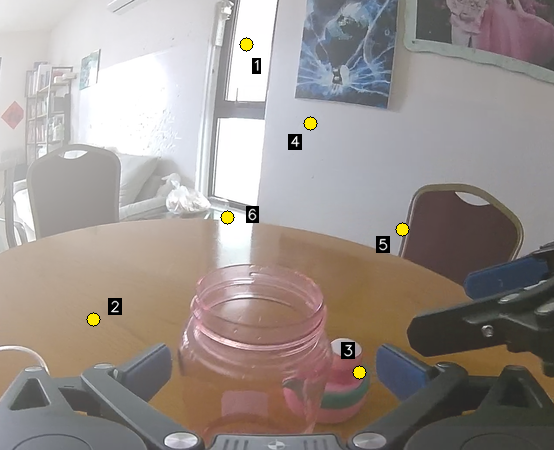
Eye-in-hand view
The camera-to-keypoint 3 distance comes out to 23.0 centimeters.
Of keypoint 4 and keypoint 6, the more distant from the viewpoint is keypoint 6.
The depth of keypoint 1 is 164.0 centimeters.
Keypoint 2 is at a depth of 31.7 centimeters.
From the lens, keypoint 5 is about 129.9 centimeters away.
